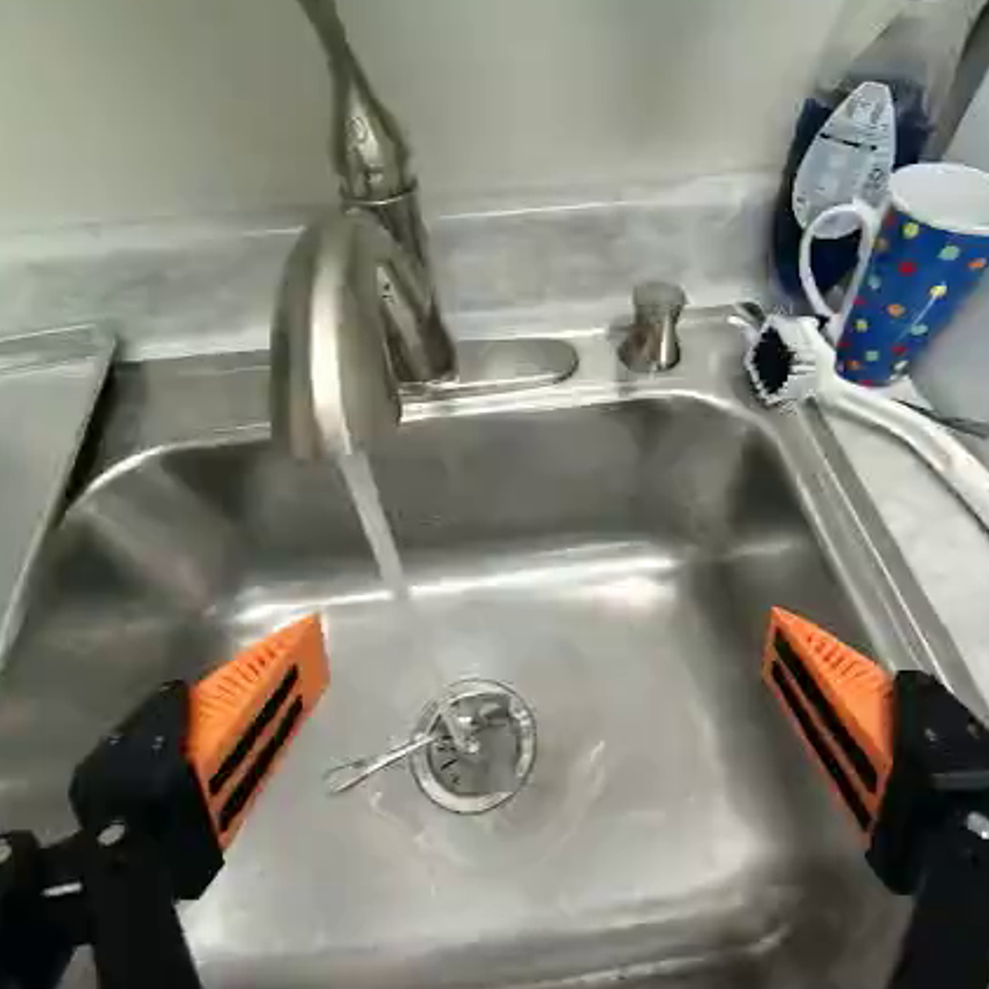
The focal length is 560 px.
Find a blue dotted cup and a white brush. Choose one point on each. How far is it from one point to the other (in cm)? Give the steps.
Blue dotted cup: pixel (952, 216), depth ≈ 34.9 cm
White brush: pixel (790, 362), depth ≈ 40.8 cm
Gap in the image plane ≈ 11.1 cm
Depth gap = 40.8 − 34.9 = 5.9 cm
Total distance = √(gap in the image plane² + depth gap²) = √(11.1² + 5.9²) = 12.6 cm
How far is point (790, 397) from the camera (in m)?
0.430
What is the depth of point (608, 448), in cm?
48.8
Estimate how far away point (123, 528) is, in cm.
42.1
